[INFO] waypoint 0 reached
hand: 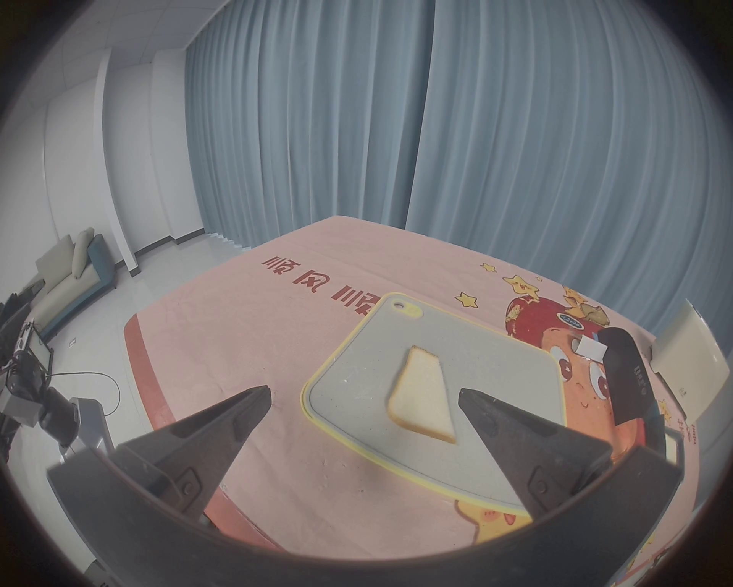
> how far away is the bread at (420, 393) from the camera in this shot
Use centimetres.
15.9
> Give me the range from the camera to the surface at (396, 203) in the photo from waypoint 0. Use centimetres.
94.4
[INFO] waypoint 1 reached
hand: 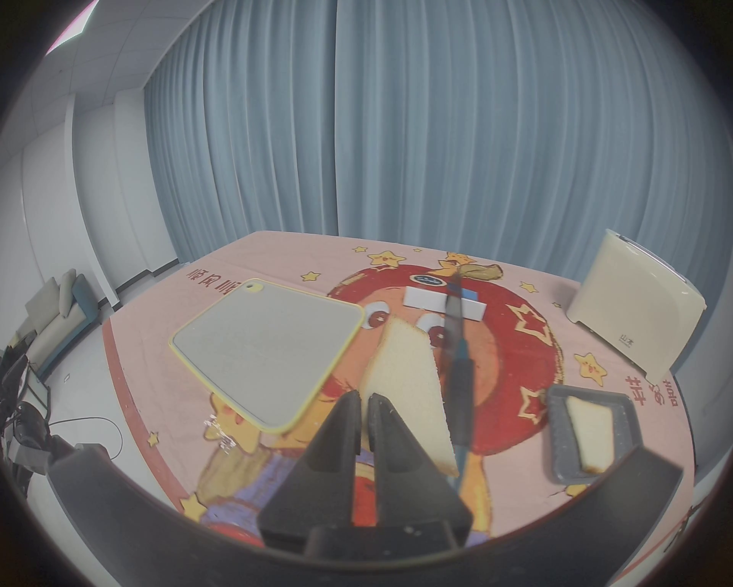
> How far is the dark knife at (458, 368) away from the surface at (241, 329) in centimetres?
26.9
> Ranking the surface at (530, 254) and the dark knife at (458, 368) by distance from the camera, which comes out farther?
surface at (530, 254)
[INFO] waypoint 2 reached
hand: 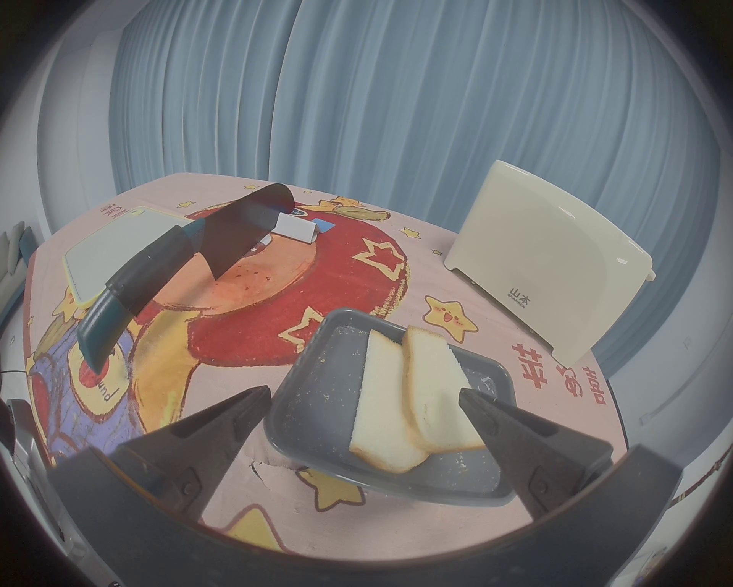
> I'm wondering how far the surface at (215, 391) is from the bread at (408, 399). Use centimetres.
11.6
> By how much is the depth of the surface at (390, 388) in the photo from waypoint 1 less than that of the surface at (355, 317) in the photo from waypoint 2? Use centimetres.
5.8
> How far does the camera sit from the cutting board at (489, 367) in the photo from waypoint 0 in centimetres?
18.9
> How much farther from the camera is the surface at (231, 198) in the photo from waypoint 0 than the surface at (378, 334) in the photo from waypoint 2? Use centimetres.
149.4
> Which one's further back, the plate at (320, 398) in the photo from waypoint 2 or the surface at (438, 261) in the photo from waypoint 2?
surface at (438, 261) in the photo from waypoint 2
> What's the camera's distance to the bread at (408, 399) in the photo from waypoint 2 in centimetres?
10.1
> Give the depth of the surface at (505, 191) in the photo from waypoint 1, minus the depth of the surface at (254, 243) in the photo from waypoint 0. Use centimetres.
-115.9
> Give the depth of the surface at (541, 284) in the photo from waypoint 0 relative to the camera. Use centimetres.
34.9
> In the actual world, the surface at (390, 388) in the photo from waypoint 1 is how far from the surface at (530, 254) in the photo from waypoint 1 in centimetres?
105.3
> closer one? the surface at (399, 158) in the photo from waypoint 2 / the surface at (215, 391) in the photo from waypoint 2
surface at (215, 391) in the photo from waypoint 2
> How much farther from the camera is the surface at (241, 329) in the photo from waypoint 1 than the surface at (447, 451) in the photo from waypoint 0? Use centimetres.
12.4
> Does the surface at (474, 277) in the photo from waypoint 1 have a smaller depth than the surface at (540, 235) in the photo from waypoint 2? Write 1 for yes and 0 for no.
0
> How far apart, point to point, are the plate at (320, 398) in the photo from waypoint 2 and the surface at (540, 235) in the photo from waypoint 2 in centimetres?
25.0
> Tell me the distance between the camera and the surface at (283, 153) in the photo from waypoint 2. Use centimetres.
81.6
